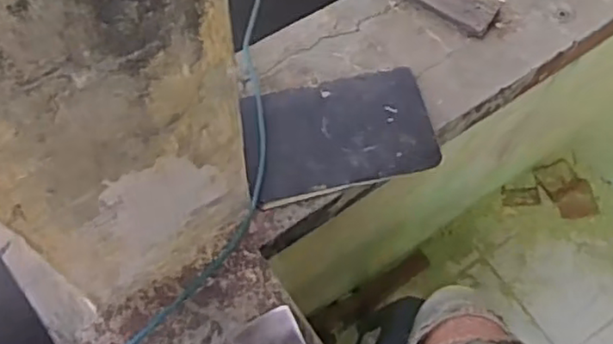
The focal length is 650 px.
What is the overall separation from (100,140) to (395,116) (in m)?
0.41

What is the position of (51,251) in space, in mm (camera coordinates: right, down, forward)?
(-200, 62, 511)

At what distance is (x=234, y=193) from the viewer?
653 mm

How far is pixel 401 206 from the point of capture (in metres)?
1.31

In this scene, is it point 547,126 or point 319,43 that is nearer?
point 319,43

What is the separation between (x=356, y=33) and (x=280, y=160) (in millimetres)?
206

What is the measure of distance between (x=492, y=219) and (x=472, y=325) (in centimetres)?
106.3

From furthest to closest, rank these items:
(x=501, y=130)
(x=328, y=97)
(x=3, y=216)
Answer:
(x=501, y=130) → (x=328, y=97) → (x=3, y=216)

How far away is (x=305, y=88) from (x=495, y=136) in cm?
66.8

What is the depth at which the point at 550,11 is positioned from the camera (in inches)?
33.65

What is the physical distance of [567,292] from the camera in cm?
166.9

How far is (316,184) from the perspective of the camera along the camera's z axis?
73.1 centimetres

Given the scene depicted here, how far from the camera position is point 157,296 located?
68.1 cm

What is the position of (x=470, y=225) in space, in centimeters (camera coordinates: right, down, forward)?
(42.7, 14.0, 169.8)

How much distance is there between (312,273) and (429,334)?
0.56m

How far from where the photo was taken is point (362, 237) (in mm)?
1296

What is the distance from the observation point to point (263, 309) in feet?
2.23

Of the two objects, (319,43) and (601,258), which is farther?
(601,258)

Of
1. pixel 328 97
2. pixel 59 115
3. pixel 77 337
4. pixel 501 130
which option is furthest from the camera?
pixel 501 130

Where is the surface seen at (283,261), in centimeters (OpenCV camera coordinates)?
(-4.2, 16.5, 119.5)

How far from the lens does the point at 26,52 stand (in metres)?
0.33

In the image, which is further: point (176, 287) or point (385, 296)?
point (385, 296)

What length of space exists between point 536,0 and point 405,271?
947 mm
